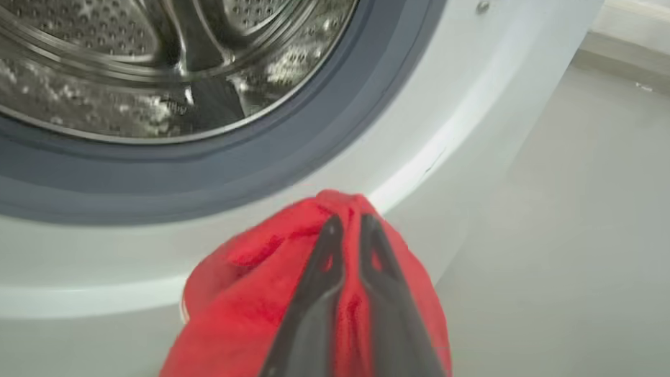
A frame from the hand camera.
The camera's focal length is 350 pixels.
Depth-wise, of the point at (620, 165) and the point at (565, 324), the nearer is the point at (565, 324).
In terms of distance to the camera, between the point at (524, 214) and the point at (623, 298) the larger belongs to the point at (524, 214).
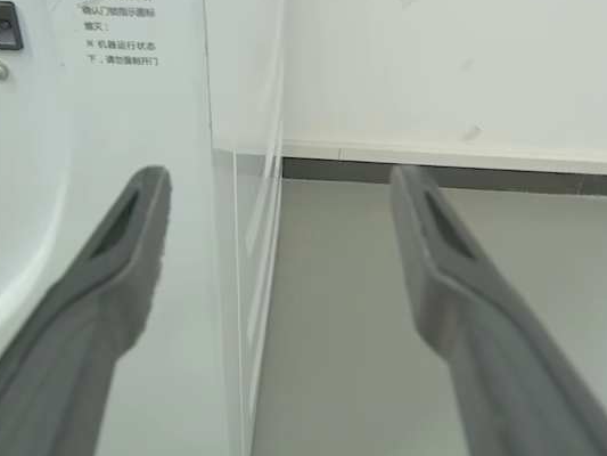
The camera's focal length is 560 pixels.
Depth-wise, of the point at (19, 255) and the point at (288, 263), the nearer is the point at (19, 255).
In terms of distance to the camera, between the point at (326, 286) and the point at (439, 304) the larger belongs to the point at (326, 286).
